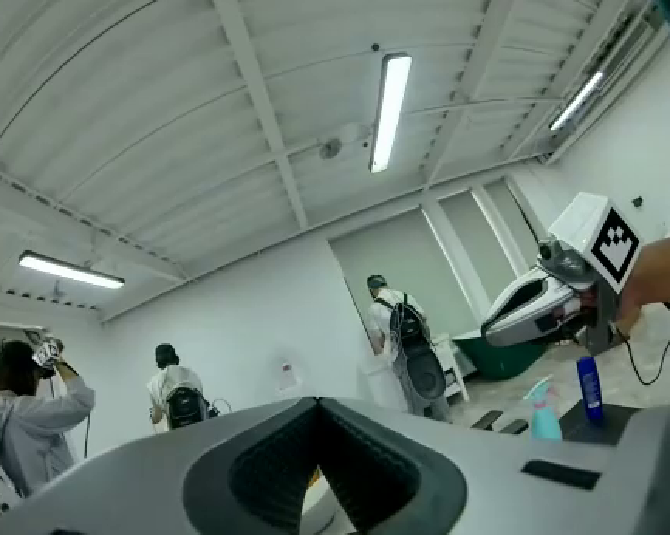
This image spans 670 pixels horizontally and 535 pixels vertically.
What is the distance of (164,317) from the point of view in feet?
10.027

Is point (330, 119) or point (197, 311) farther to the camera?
point (197, 311)

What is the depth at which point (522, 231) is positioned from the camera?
3622 millimetres

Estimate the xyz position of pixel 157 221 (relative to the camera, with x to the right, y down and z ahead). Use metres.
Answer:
(-1.829, -0.496, 2.031)

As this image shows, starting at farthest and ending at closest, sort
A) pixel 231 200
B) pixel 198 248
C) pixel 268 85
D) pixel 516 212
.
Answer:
1. pixel 516 212
2. pixel 198 248
3. pixel 231 200
4. pixel 268 85

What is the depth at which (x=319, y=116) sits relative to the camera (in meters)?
1.807

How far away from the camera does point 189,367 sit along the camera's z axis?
9.380ft

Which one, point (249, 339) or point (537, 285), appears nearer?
point (537, 285)

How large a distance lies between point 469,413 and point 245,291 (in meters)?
3.170

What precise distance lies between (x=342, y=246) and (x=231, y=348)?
2195 mm

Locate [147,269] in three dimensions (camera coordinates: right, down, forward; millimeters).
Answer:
(-2251, 5, 2339)

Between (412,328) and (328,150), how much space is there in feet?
5.493

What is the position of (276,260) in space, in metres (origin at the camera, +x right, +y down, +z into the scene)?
(-0.853, -0.106, 3.325)

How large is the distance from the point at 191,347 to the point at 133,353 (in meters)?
1.160

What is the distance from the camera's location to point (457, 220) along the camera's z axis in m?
3.615

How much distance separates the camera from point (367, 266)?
11.221 ft

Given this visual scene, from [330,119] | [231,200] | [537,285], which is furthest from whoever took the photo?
[231,200]

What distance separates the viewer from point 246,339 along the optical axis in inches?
117.99

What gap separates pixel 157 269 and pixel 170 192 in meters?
1.216

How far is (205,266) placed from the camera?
3097mm

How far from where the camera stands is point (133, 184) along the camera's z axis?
1512 millimetres

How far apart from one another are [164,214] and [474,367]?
412.8 centimetres

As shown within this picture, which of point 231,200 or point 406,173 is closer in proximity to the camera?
point 231,200
